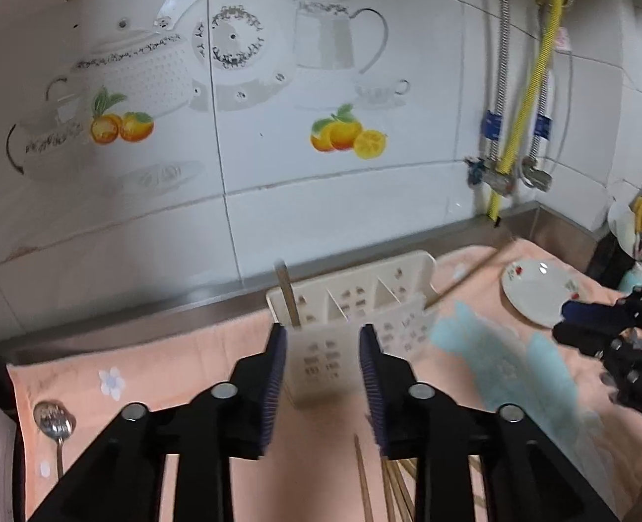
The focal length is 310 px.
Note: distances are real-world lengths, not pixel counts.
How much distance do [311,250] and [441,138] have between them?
0.24m

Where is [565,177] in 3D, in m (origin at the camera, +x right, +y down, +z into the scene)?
(0.524, -0.175, 0.481)

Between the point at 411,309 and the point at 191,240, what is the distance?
24.2 centimetres

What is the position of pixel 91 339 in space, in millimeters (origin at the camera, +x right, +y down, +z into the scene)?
(-274, 94, 280)

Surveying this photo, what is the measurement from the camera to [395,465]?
0.27 m

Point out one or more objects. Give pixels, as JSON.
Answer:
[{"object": "spoon", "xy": [53, 424]}, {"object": "chopstick", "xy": [289, 297]}, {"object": "white utensil caddy", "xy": [359, 316]}]

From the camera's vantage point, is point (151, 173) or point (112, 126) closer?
point (112, 126)

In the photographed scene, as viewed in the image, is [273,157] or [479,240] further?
[479,240]

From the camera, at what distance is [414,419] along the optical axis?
0.07m

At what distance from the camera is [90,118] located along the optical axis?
7.82 inches

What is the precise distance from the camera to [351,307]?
1.147ft

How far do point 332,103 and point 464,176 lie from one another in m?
0.26

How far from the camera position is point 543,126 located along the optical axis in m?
0.39

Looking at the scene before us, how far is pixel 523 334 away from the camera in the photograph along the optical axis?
0.40m

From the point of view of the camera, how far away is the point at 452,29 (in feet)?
0.95

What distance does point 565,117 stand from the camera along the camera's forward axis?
424 mm

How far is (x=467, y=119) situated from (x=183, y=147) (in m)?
0.38

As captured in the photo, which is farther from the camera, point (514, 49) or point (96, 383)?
point (514, 49)
